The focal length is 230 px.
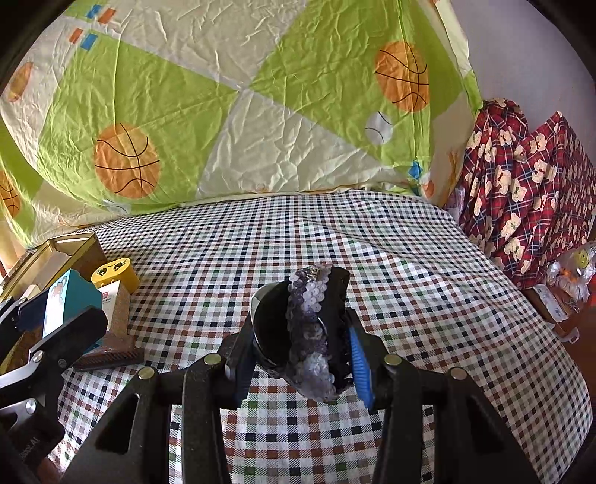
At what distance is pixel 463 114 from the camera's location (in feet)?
1.26

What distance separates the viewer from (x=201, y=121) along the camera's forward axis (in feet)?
1.02

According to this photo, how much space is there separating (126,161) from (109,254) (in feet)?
0.57

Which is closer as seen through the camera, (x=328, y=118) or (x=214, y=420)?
(x=214, y=420)

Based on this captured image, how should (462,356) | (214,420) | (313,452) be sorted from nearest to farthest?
(214,420) → (313,452) → (462,356)

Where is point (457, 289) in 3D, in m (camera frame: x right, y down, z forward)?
(0.173, 0.037, 0.209)

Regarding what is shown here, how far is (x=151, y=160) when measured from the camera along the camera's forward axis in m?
0.32

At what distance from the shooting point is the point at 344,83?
0.31m

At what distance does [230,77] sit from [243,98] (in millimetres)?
48

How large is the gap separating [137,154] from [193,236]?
0.668 ft

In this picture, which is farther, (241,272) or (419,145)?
(419,145)

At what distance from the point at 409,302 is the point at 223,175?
354mm

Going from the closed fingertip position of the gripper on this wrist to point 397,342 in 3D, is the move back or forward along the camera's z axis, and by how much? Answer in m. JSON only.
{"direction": "forward", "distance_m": 0.040}

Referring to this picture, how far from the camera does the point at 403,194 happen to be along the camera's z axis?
43.6 cm

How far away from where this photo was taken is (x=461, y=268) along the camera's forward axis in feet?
0.80

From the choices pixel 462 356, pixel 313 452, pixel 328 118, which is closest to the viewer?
pixel 313 452

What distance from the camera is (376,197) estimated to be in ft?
1.32

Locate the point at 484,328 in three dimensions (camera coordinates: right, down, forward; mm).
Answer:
(184, 73, 167)

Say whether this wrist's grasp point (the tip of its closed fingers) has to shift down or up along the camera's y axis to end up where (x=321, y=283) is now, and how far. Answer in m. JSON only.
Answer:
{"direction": "up", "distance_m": 0.023}

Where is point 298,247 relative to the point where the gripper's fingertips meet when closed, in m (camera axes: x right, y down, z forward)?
(-0.003, -0.048, 0.160)

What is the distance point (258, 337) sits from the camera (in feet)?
0.30

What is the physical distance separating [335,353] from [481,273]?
10.60 inches

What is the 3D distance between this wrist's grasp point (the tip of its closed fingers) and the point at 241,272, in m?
0.14

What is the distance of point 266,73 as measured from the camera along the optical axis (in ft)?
0.94

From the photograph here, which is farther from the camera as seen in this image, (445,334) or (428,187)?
(428,187)

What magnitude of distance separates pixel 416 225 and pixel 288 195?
9.39 inches

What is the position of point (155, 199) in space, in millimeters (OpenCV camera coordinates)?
(-280, -110, 368)
